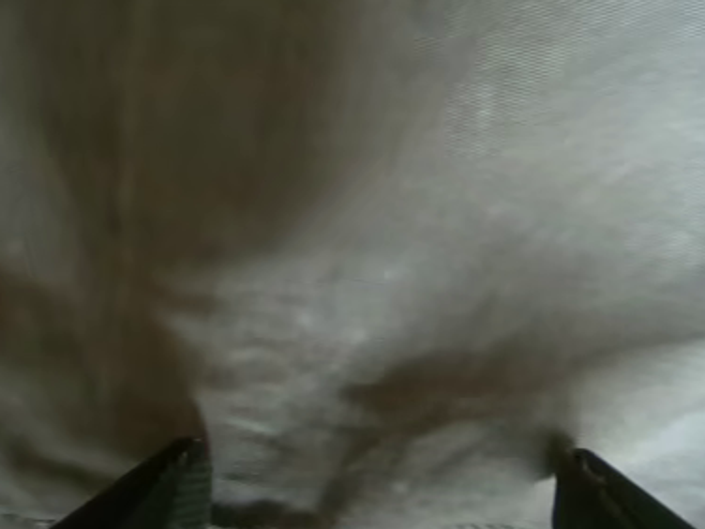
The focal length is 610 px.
Where does the cloth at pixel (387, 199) sit laterally compared with the fingertips in cm? Tell me briefly.
Close to 0.1 cm to the right.
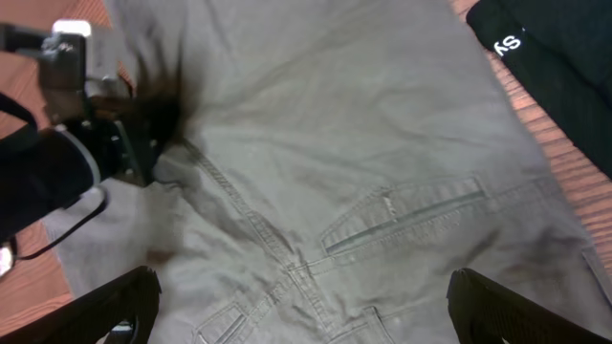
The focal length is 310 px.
Where does the cloth at pixel (564, 94) sit laterally compared with the fingertips in cm? Tell me briefly.
Close to 16.1 cm to the right.
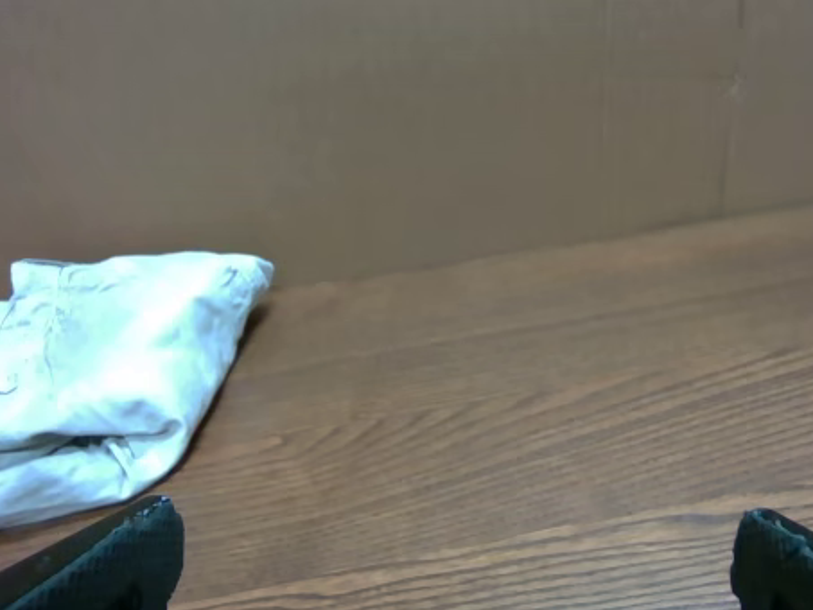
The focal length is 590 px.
Where does the cloth at pixel (47, 420) sit laterally compared with the fingertips in cm? Tell me briefly.
Close to 25.3 cm to the left.
